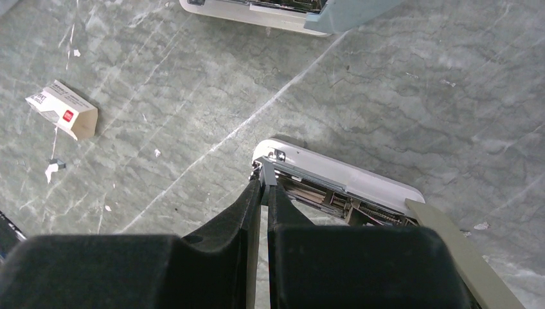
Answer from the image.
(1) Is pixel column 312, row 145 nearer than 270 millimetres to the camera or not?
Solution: yes
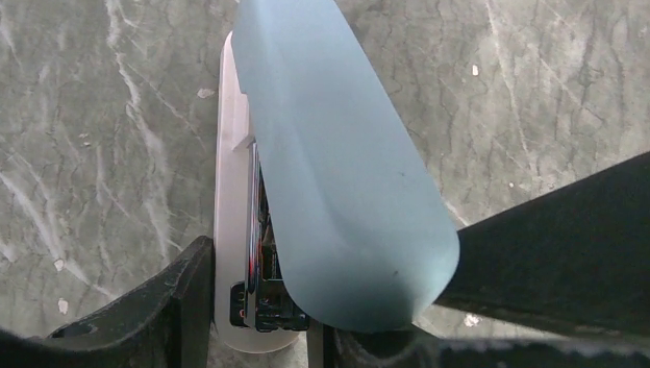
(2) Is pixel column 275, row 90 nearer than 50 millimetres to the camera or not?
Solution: no
